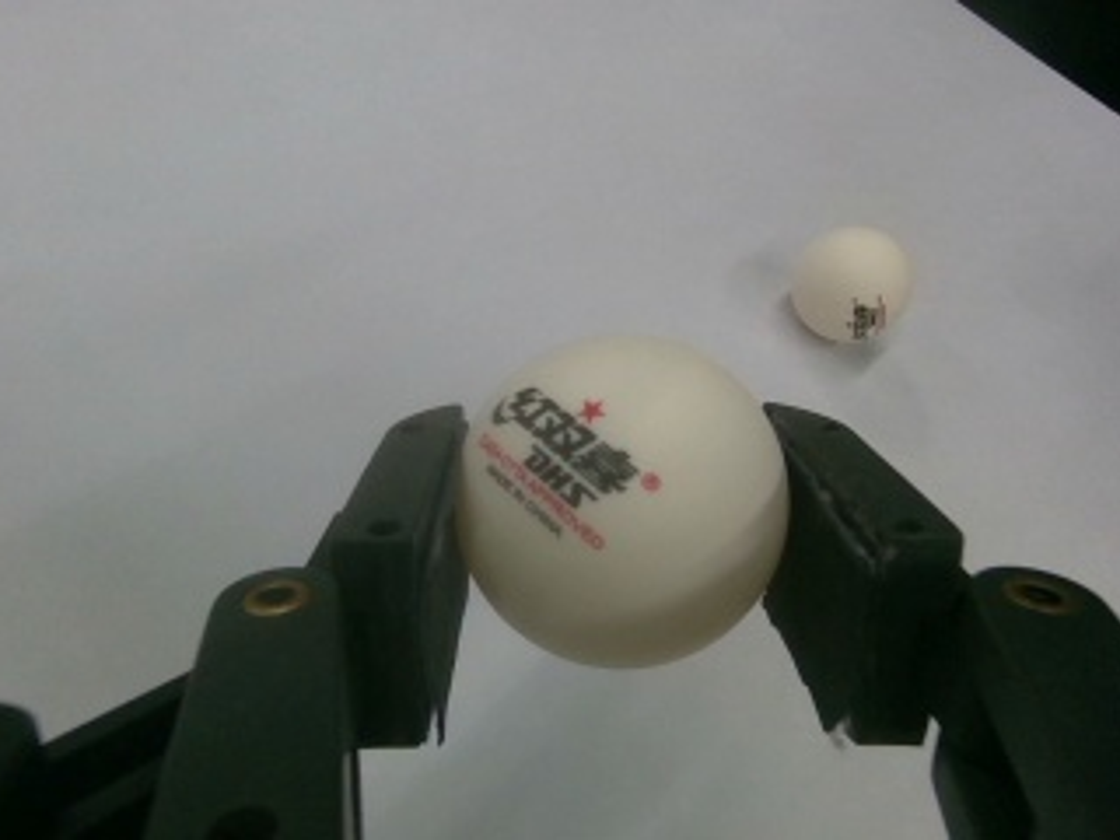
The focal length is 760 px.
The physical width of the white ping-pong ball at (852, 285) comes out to 3.8 centimetres.
